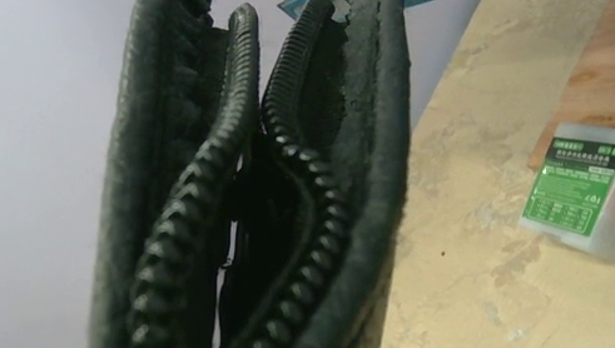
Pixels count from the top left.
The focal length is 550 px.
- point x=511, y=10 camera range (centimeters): 78.5
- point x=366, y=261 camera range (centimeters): 6.1
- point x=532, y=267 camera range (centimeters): 54.5
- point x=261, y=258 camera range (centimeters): 7.6
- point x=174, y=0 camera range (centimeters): 8.6
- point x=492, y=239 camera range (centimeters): 60.3
